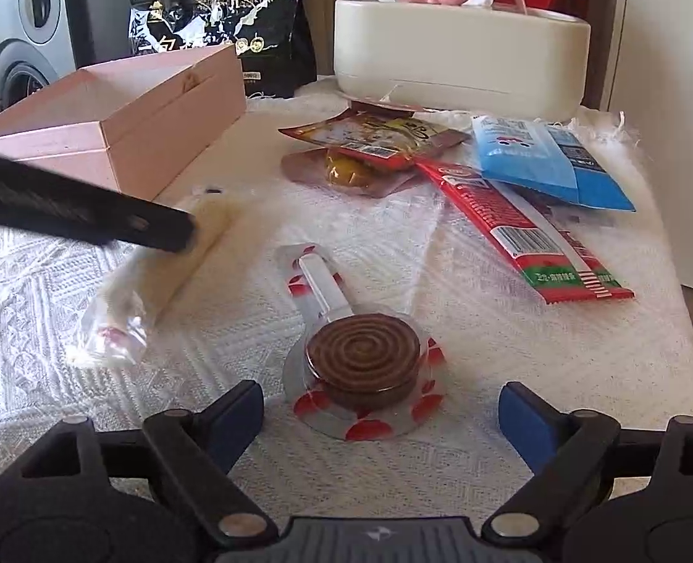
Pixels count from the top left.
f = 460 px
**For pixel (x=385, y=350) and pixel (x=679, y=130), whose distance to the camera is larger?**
Pixel (x=679, y=130)

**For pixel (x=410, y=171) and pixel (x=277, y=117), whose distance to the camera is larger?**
Pixel (x=277, y=117)

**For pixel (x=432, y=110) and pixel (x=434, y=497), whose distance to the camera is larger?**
Pixel (x=432, y=110)

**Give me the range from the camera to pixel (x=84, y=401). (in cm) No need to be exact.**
16 centimeters

